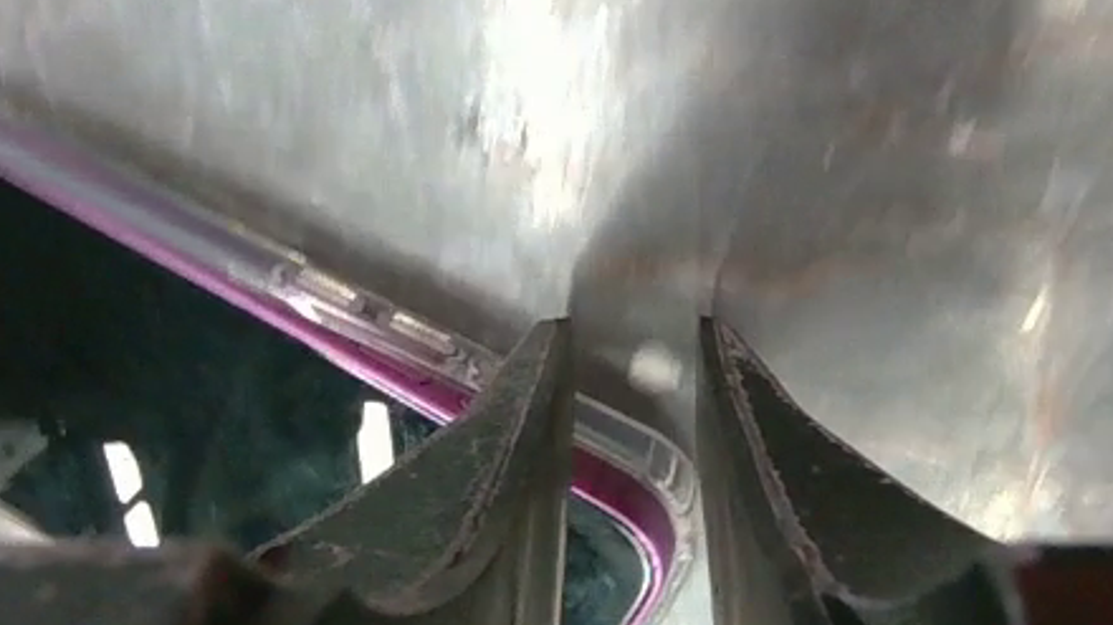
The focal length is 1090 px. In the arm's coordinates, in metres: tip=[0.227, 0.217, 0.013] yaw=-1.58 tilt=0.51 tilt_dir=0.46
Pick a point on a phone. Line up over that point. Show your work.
Phone: pixel (74, 337)
Where the gripper would land: (642, 329)
Gap right in the picture: about -0.092 m
Gap up in the picture: about -0.010 m
Picture right, in the arm's axes = (cos(yaw), sin(yaw)) = (cos(-1.58), sin(-1.58)) = (-0.009, -1.000)
Picture up, in the arm's axes = (-sin(yaw), cos(yaw)) = (1.000, -0.009)
Move = gap right * picture right + gap up * picture up = -0.092 * (-0.009, -1.000) + (-0.010) * (1.000, -0.009) = (-0.009, 0.092) m
Goal = tip + move = (0.227, 0.217) + (-0.009, 0.092) = (0.218, 0.309) m
Length of the move = sqrt((-0.009)^2 + 0.092^2) = 0.092 m
Lined up already (within 0.02 m)? 0.092 >= 0.02, so no
